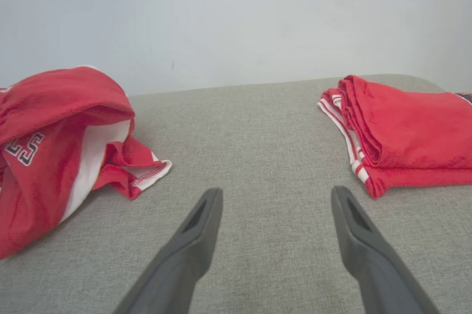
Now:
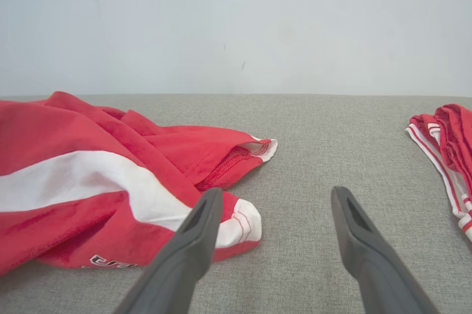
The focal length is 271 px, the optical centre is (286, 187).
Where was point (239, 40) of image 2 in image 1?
[164, 41]
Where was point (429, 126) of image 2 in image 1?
[333, 97]
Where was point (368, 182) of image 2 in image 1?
[282, 150]
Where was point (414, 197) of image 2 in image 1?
[321, 156]
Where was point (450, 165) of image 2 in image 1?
[348, 126]
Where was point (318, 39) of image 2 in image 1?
[241, 34]
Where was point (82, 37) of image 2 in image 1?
[1, 54]
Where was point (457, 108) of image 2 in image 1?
[352, 78]
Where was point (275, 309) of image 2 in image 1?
hidden
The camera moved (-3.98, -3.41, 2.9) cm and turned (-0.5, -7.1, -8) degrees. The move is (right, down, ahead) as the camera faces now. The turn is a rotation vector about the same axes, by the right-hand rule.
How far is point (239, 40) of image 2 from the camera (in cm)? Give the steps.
Same point in image 1: (164, 41)
Lens distortion: small
Corrected for the turn = (164, 41) rotated by (0.5, 7.1, 8) degrees = (222, 31)
Shift in x = 222 − 239 = -17 px
Pixels from centre = 222 − 286 = -64 px
Depth = (focal length × move right − pixels from centre × move ahead) ÷ shift = (271 × (-3.98) − (-64) × 2.9) ÷ (-17) = (-1078.58 − (-185.6)) ÷ (-17) = -892.98 ÷ (-17) = 52.5 cm
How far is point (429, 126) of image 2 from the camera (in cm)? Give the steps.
Same point in image 1: (333, 97)
Lens distortion: small
Corrected for the turn = (333, 97) rotated by (0.5, 7.1, 8) degrees = (381, 101)
Shift in x = 381 − 429 = -48 px
Pixels from centre = 381 − 286 = 95 px
Depth = (focal length × move right − pixels from centre × move ahead) ÷ shift = (271 × (-3.98) − 95 × 2.9) ÷ (-48) = (-1078.58 − 275.5) ÷ (-48) = -1354.08 ÷ (-48) = 28.2 cm
